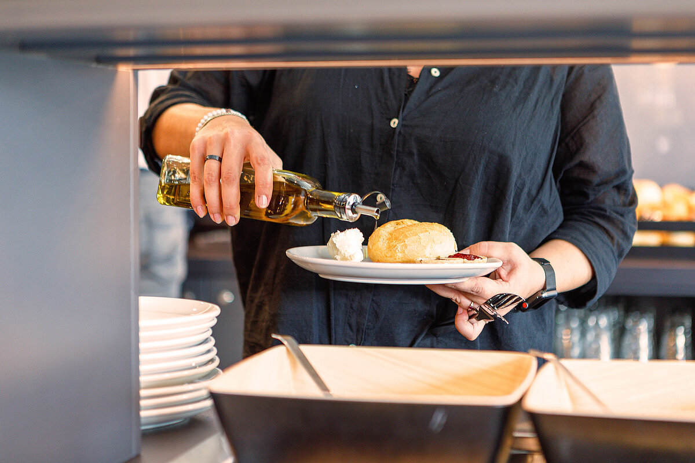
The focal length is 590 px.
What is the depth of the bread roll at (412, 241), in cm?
95.3
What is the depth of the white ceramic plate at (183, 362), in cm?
64.8
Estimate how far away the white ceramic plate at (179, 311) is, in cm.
71.8
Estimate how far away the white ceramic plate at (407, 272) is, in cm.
72.1
